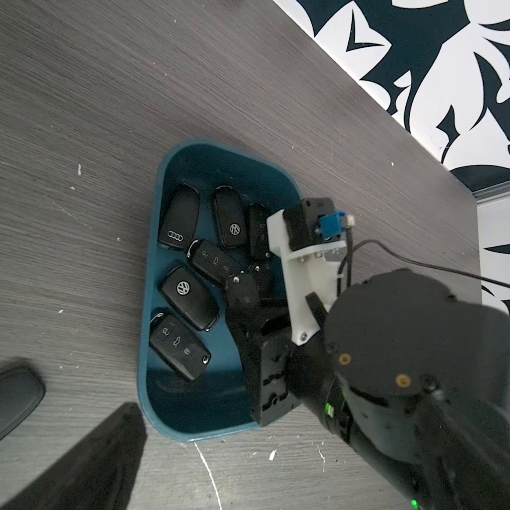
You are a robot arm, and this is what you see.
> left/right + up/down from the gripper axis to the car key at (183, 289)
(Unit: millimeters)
Left 91 mm, then down 72 mm.
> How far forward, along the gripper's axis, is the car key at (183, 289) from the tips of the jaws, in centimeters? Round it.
18 cm.
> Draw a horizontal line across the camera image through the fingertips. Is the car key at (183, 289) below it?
No.
